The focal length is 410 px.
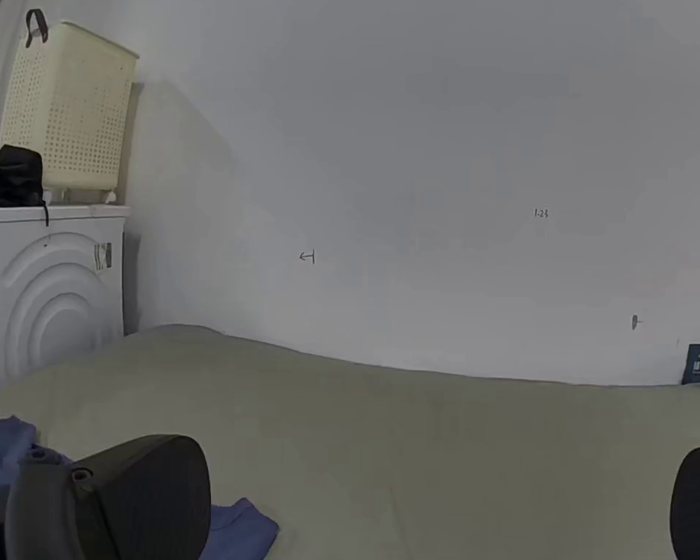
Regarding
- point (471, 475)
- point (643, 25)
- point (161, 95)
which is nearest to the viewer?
point (471, 475)

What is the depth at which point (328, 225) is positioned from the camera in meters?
1.161

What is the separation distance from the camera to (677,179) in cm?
91.6

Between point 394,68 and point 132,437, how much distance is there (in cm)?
107.7

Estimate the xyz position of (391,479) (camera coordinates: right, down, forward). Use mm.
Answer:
(52, 307, 591)

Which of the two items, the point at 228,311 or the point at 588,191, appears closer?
the point at 588,191

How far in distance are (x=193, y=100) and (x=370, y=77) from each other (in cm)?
58.5

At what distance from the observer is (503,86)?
1.001 m

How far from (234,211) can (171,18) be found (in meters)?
0.760

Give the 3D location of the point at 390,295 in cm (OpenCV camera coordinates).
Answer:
(11.1, 4.3, 114.6)

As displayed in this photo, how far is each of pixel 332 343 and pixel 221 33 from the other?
3.421 feet

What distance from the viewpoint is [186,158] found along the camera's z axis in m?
1.242

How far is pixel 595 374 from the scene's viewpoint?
104.5 centimetres

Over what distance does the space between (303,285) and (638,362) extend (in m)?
1.030

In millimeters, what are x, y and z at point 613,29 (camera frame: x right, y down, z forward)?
(751, -756, 895)

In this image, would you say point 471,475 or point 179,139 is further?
point 179,139

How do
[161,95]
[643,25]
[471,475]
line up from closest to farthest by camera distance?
[471,475] < [643,25] < [161,95]

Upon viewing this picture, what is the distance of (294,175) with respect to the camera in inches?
45.89

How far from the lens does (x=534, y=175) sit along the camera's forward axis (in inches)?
40.01

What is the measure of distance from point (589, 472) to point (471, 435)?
23.5 centimetres

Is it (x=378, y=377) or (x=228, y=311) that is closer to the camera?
(x=378, y=377)

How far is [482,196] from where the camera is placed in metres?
1.056

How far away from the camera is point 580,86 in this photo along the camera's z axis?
949mm
